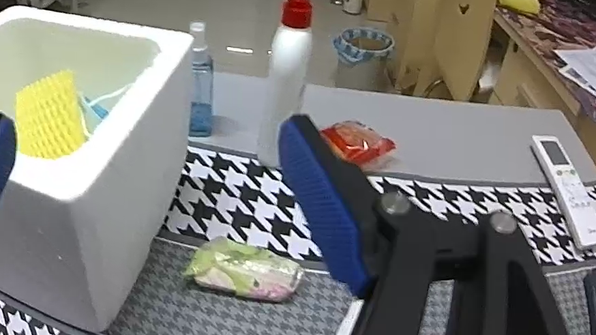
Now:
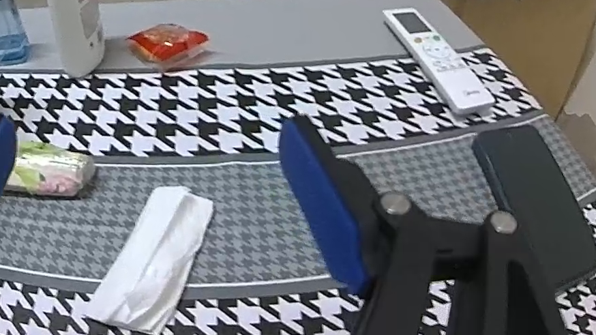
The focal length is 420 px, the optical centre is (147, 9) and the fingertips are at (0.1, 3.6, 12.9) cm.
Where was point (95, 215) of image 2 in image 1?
[297, 321]
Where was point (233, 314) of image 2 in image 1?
out of view
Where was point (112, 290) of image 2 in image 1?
out of view
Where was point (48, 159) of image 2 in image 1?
[267, 268]
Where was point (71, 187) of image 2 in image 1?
[281, 295]
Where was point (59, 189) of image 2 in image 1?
[270, 295]
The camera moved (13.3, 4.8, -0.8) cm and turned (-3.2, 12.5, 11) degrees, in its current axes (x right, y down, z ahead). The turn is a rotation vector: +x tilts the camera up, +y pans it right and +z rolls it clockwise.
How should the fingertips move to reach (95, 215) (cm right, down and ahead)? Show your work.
Match in image 1: (297, 321)
Lens distortion: too large to triangulate
Depth by eye: about 27.1 cm
Right of the camera: about -3.7 cm
Down from the camera: about 14.6 cm
From the fingertips = (right, down, depth) - fingertips = (-3.7, 14.6, 27.1) - (0.1, 3.6, 12.9) = (-3.8, 11.0, 14.2) cm
Is that point where the fingertips would close? no
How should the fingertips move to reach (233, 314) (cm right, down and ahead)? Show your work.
Match in image 1: out of view, so can't triangulate
Depth by eye: about 19.2 cm
Right of the camera: about 5.0 cm
Down from the camera: about 17.6 cm
From the fingertips = (right, down, depth) - fingertips = (5.0, 17.6, 19.2) - (0.1, 3.6, 12.9) = (4.9, 14.0, 6.3) cm
Is that point where the fingertips would close? no
